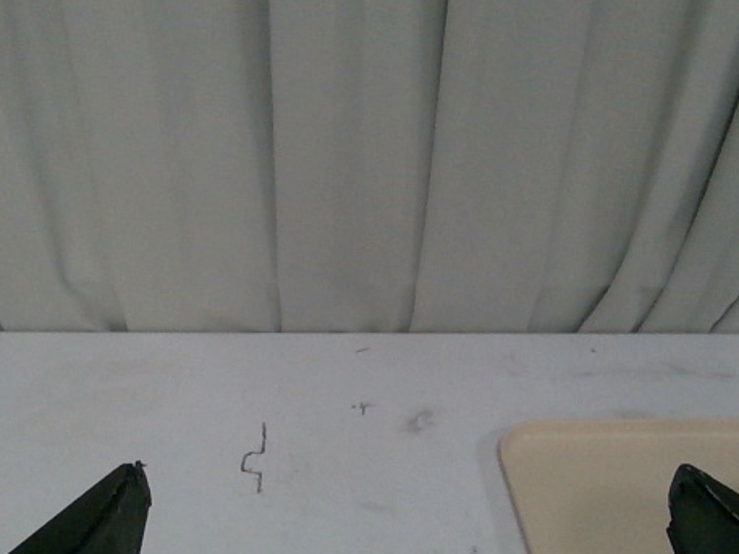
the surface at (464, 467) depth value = 45 cm
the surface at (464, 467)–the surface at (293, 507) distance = 12 cm
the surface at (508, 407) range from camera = 52 cm
